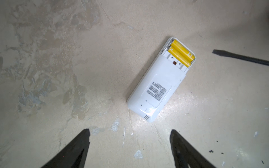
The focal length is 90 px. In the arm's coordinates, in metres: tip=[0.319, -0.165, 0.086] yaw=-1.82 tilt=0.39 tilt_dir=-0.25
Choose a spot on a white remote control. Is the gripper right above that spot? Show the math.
White remote control: at (158, 85)
Spot straight below the gripper: (128, 108)
Offset right in the picture ≈ 0.049 m
Offset up in the picture ≈ 0.040 m
Picture right, in the arm's axes = (cos(yaw), sin(yaw)) = (cos(-1.82), sin(-1.82)) = (-0.247, -0.969)
Picture up, in the arm's axes = (-sin(yaw), cos(yaw)) = (0.969, -0.247)
Move = offset right × picture right + offset up × picture up = 0.049 × (-0.247, -0.969) + 0.040 × (0.969, -0.247) = (0.027, -0.057) m
New position = tip + move = (0.319, -0.165) + (0.027, -0.057) = (0.346, -0.222) m
Length of the move = √(0.027² + (-0.057)²) = 0.063 m
Lined up (within 0.02 m)? 0.063 ≥ 0.02, so no
